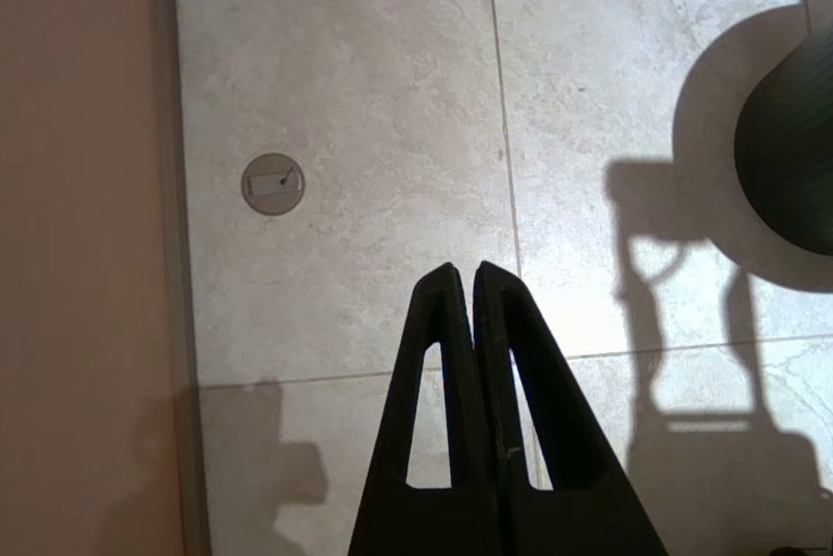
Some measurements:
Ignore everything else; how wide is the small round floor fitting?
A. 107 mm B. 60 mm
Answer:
B
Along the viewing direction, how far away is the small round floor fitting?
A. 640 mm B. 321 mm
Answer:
A
